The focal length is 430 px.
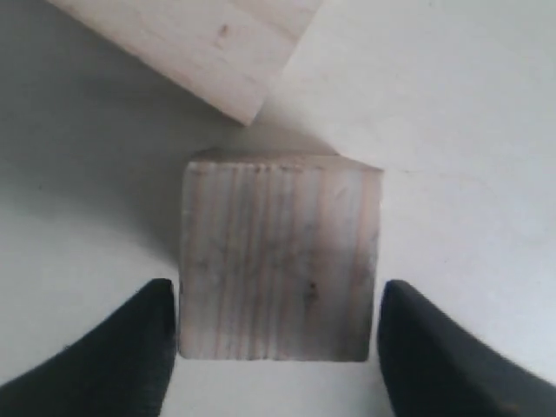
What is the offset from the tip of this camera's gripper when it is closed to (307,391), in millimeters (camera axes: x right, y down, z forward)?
(13, 47, 51)

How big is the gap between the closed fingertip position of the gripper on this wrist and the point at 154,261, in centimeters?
5.9

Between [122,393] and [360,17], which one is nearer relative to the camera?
[122,393]

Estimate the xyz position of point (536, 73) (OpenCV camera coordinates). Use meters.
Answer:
(0.093, -0.042, 0.155)

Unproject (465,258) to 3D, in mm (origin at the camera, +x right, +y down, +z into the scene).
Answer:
(72, 25, 166)

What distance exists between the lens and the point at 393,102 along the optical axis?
15.3cm

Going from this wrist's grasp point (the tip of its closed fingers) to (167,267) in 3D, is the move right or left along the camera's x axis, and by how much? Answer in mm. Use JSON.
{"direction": "left", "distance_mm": 40}

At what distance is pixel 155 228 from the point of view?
0.16 metres

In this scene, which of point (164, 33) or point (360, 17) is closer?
point (164, 33)

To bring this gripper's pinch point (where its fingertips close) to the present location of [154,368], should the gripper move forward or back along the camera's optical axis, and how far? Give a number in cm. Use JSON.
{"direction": "back", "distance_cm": 2.1}

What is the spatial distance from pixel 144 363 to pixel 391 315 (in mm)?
59

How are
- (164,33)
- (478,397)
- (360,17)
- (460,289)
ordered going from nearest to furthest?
1. (478,397)
2. (164,33)
3. (360,17)
4. (460,289)

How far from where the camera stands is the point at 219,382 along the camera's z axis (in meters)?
0.17

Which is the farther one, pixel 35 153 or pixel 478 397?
pixel 35 153

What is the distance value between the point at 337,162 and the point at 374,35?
5.8 centimetres

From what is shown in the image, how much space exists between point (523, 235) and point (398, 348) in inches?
3.64

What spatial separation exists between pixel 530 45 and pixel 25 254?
7.65 inches

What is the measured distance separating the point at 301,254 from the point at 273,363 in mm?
84

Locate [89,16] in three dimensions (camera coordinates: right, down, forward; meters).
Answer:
(-0.038, -0.036, 0.088)

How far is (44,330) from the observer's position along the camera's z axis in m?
0.16

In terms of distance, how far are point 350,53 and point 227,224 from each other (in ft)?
0.27

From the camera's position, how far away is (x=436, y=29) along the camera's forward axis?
149 mm

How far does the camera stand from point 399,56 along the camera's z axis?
0.494 ft

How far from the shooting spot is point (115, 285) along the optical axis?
15.9cm

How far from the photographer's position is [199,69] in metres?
0.09

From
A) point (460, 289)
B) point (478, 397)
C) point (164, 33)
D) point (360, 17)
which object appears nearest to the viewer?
point (478, 397)

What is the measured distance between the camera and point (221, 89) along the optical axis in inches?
3.57
